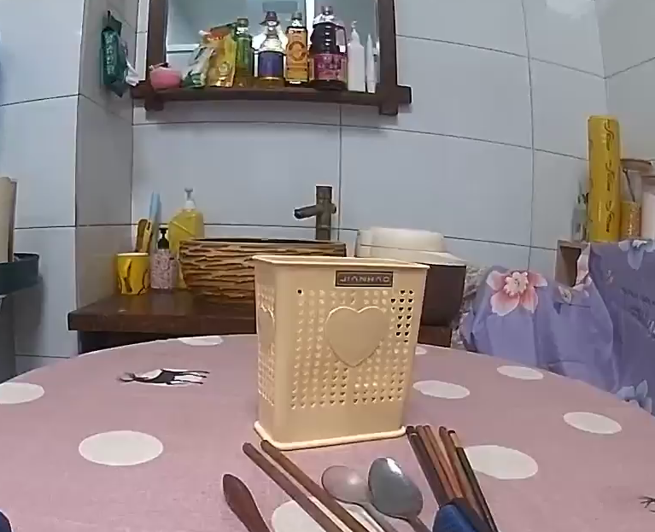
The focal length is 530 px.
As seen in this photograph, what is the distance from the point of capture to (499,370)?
0.72 meters

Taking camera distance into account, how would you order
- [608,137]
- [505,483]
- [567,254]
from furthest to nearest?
[567,254]
[608,137]
[505,483]

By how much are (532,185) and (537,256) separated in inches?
8.40

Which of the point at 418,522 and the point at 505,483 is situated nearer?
the point at 418,522

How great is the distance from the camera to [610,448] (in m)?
0.44

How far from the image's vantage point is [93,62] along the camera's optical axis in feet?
3.54

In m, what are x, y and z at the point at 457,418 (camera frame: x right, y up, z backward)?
(0.138, -0.151, -0.516)

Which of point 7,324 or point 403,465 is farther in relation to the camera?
point 7,324

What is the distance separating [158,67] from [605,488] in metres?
1.38

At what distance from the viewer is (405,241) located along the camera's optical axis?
3.298ft

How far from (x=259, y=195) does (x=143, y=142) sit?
0.37 m

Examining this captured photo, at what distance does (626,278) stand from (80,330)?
1265 millimetres

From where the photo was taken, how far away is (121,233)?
1.33m

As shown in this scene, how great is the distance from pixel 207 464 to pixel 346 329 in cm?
15.3

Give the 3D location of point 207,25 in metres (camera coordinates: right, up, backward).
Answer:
(-0.320, 0.731, -1.423)

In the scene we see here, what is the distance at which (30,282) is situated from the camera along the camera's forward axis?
0.93 m

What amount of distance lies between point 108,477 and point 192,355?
1.201ft

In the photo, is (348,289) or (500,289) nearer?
(348,289)

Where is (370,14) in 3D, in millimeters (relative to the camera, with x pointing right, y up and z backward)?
(158, 762, -1456)

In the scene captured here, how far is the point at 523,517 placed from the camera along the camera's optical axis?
317mm

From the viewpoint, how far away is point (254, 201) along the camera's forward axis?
4.784 ft

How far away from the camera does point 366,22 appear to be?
57.36 inches

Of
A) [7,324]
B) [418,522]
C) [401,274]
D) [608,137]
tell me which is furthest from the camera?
[608,137]
